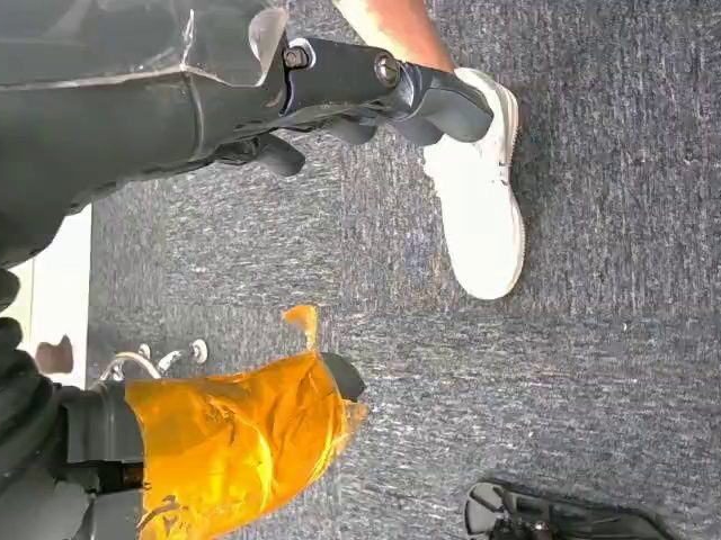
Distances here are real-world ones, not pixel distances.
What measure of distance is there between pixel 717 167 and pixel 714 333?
0.176 meters

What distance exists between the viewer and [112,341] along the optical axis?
4.310 ft

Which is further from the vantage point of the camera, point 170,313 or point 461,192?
point 170,313

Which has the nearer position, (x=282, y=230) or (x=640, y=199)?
(x=640, y=199)

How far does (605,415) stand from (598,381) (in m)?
0.039

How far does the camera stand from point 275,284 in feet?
3.058

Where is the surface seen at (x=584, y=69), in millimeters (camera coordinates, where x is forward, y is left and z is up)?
(601, -275, 247)

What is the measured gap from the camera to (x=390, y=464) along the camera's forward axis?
75.2 cm

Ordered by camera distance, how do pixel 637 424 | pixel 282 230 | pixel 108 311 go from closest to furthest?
1. pixel 637 424
2. pixel 282 230
3. pixel 108 311

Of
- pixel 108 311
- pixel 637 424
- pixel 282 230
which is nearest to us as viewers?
pixel 637 424

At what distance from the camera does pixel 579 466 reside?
0.586 m

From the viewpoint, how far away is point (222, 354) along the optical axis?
1028mm

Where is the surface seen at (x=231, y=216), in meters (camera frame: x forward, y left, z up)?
(1.028, 0.271, 0.112)

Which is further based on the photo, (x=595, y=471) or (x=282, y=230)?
(x=282, y=230)

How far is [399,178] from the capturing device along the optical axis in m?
0.767

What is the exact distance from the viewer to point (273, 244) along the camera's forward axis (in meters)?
0.941

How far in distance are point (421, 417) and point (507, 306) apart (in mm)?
211

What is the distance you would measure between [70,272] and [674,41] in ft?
5.056

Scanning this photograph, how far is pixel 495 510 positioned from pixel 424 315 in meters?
0.273

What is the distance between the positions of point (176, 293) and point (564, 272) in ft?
2.849

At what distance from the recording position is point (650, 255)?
55.0cm

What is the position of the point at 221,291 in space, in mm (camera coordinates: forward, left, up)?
(1037, 295, -47)

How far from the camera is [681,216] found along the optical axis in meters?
0.534
